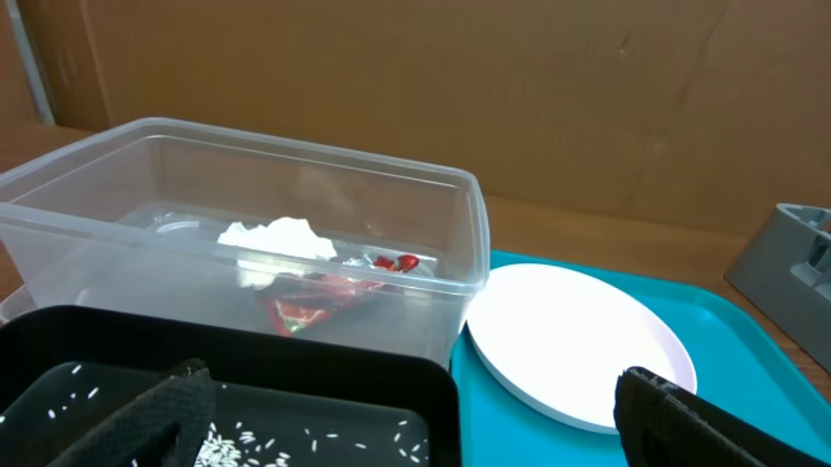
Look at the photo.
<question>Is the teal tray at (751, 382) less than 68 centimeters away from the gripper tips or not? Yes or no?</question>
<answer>yes</answer>
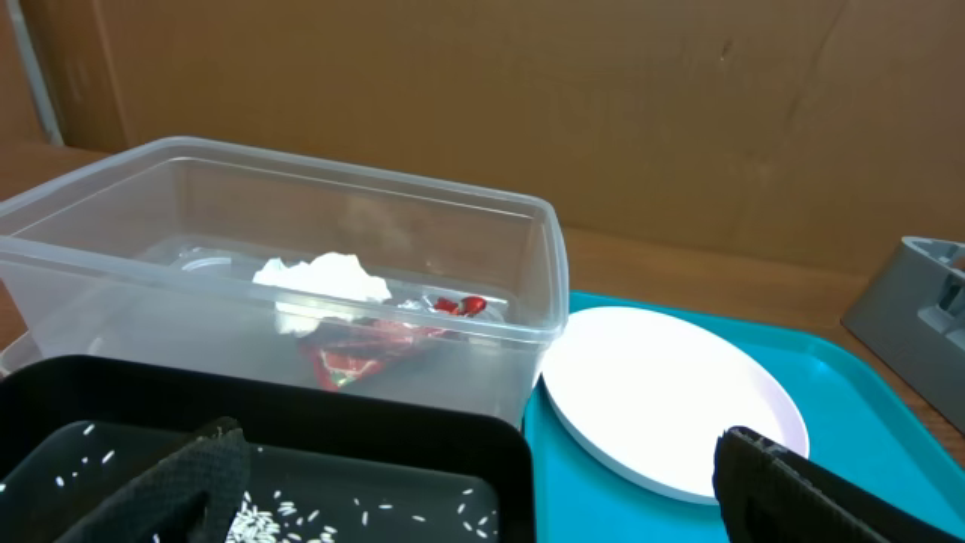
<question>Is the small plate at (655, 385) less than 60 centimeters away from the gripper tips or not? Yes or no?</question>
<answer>yes</answer>
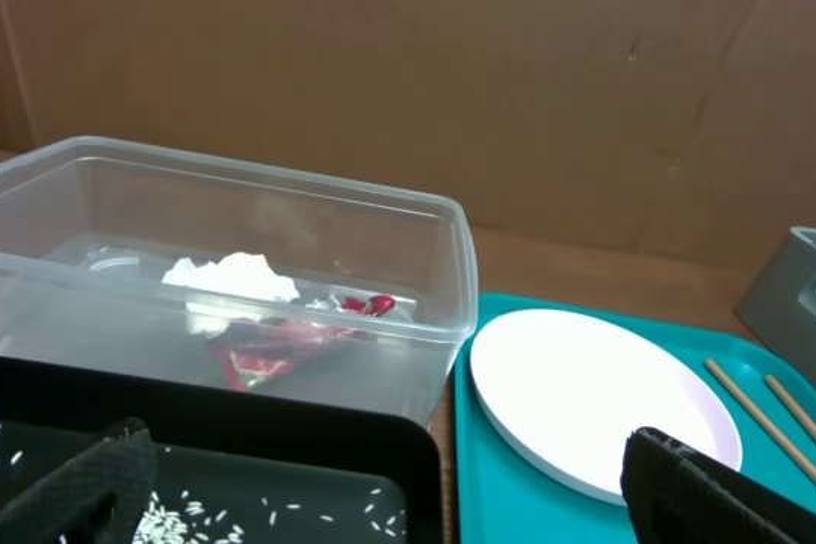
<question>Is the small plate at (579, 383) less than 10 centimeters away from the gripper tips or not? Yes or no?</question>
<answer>no</answer>
